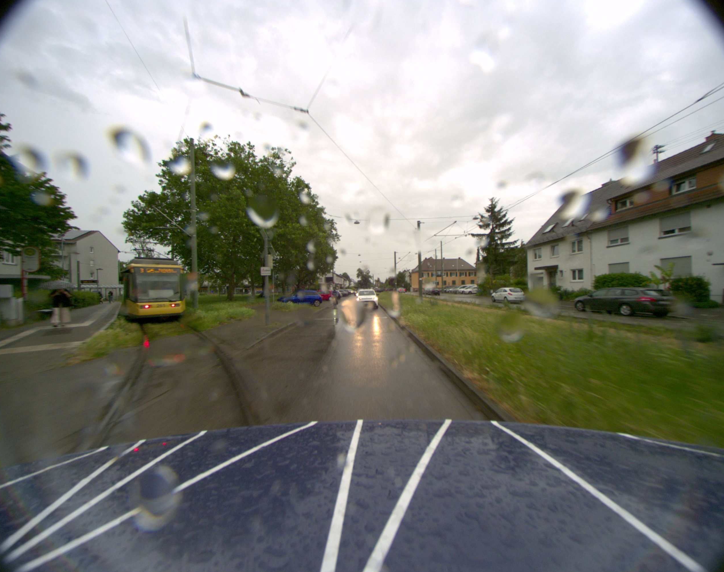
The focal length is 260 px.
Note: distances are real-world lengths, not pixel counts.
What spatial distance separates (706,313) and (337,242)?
4985 centimetres

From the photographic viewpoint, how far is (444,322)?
9004 millimetres

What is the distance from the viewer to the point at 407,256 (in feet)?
132

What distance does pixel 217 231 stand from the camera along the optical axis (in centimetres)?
2203

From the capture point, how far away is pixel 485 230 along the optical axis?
40914 millimetres

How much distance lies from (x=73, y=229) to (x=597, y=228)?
3593 centimetres

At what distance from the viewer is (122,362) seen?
6.12 m

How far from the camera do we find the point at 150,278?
502 inches

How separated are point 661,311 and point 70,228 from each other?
89.8 feet

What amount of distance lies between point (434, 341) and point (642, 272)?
77.9ft

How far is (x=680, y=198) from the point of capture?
17906 millimetres

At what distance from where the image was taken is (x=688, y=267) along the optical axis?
1714 cm

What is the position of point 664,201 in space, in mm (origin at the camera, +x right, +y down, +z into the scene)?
(21579, -6051, 18892)

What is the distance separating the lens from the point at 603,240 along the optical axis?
23.1 m

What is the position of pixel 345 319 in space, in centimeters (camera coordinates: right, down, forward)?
(-91, 185, 1424)

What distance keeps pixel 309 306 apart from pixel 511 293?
18.2 meters

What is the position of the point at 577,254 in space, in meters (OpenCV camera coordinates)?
(21.21, -3.04, 25.95)

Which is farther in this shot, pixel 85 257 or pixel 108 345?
pixel 85 257

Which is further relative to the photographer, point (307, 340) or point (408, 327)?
point (408, 327)

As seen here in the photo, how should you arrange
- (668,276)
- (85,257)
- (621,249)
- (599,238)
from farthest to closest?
(85,257), (599,238), (621,249), (668,276)

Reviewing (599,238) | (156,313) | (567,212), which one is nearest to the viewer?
(156,313)

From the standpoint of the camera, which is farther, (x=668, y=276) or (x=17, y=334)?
(x=668, y=276)

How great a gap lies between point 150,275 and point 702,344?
2031 cm
